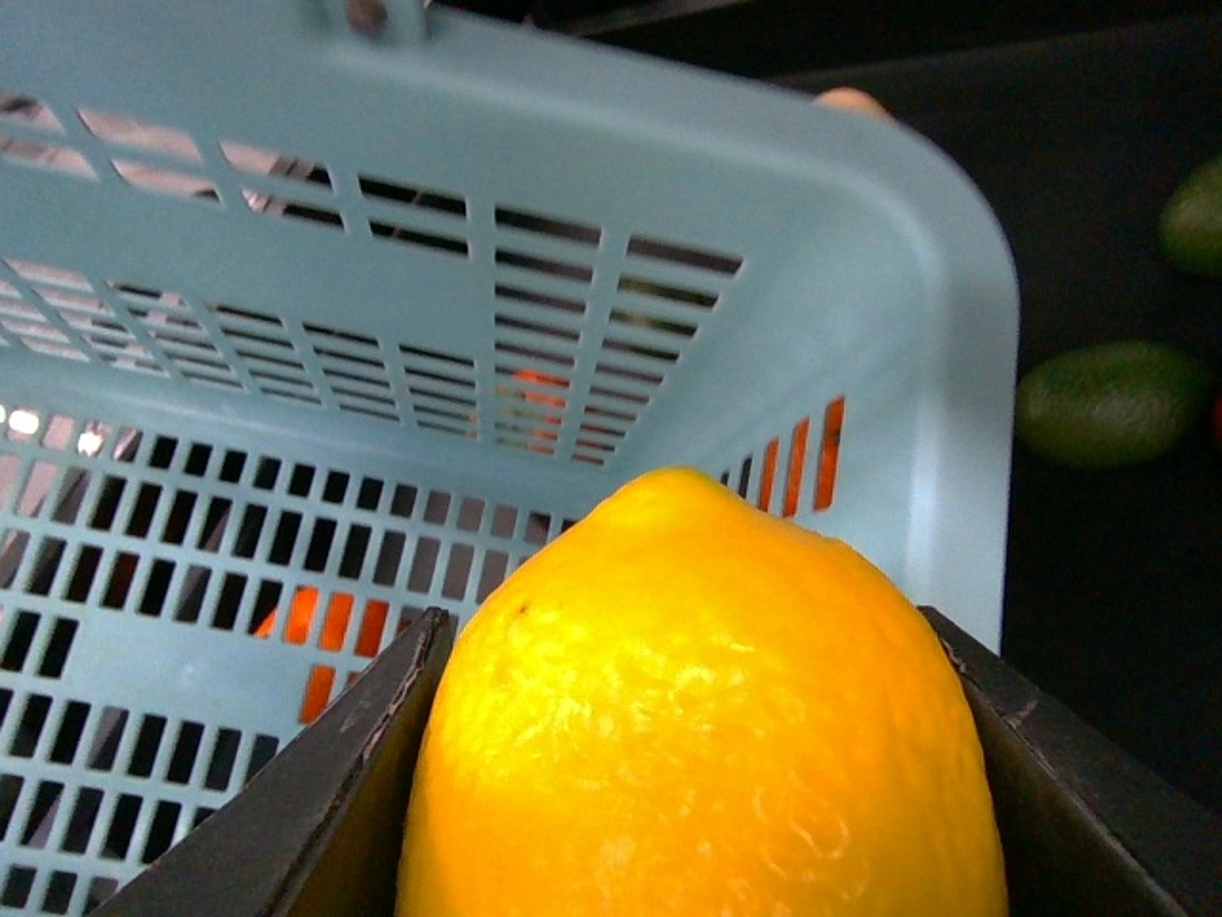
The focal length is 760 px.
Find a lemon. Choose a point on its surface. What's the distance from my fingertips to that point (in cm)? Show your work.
Where the fingertips would meet: pixel (670, 638), depth ≈ 10.0 cm
Lemon: pixel (697, 715), depth ≈ 6.6 cm
Ahead = object depth - fingertip depth = 6.6 - 10.0 = -3.4 cm
Right of the fingertips ≈ 0.0 cm
Down from the fingertips ≈ -0.1 cm
Distance = √(ahead² + right² + down²) = √((-3.4)² + 0.0² + (-0.1)²) = 3.4 cm
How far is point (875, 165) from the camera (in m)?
0.14
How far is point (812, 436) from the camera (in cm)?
17.5
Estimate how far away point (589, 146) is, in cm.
14.4
